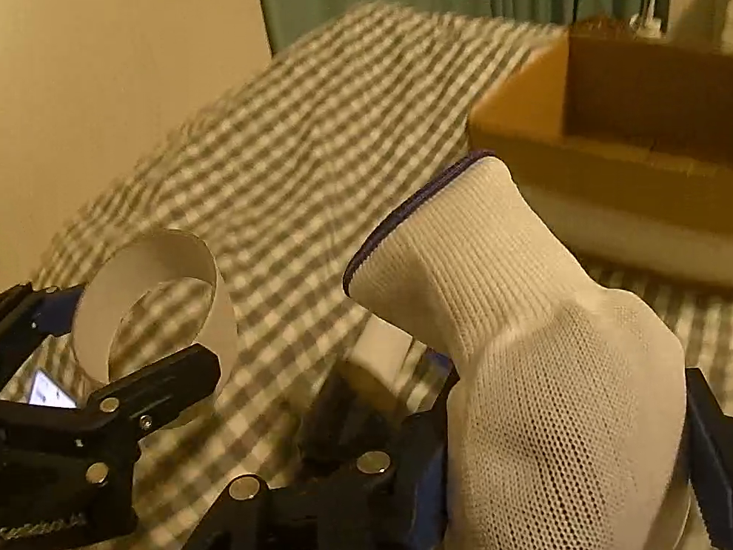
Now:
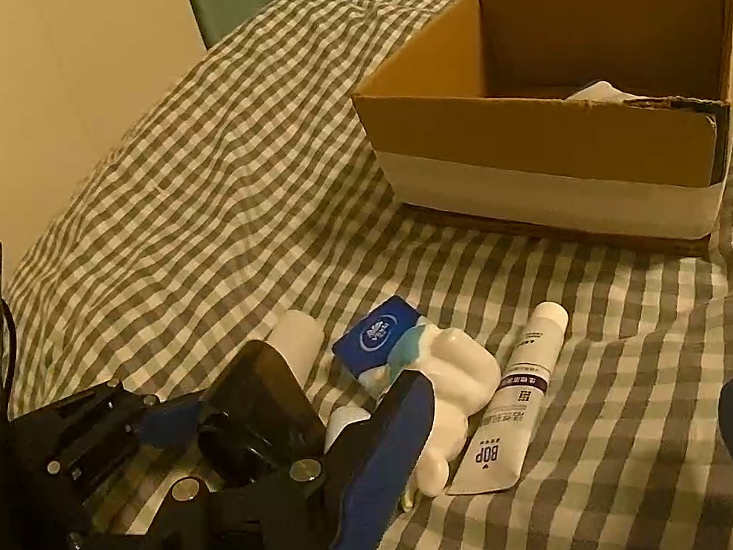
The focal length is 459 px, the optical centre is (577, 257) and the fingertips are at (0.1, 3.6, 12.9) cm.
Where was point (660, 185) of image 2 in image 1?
[730, 242]
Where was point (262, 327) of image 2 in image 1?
[349, 318]
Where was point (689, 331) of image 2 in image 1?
out of view
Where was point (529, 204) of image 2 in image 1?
[611, 240]
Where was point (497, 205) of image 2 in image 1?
[582, 237]
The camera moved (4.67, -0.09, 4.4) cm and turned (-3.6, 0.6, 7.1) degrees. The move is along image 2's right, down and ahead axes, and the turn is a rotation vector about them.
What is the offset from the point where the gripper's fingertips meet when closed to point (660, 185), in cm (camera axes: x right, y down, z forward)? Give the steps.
Same point in image 1: (730, 242)
Lens distortion: too large to triangulate
Depth ≈ 22.9 cm
Right of the camera ≈ 4.3 cm
Down from the camera ≈ -3.7 cm
Offset = (right, down, depth) - fingertips = (4.3, -3.7, 22.9) - (0.1, 3.6, 12.9) = (4.2, -7.3, 10.0) cm
Between the fingers? no
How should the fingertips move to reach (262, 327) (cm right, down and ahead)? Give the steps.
Same point in image 1: (349, 318)
Lens distortion: too large to triangulate
Depth ≈ 23.3 cm
Right of the camera ≈ -19.5 cm
Down from the camera ≈ 4.4 cm
Offset = (right, down, depth) - fingertips = (-19.5, 4.4, 23.3) - (0.1, 3.6, 12.9) = (-19.6, 0.8, 10.4) cm
Between the fingers? no
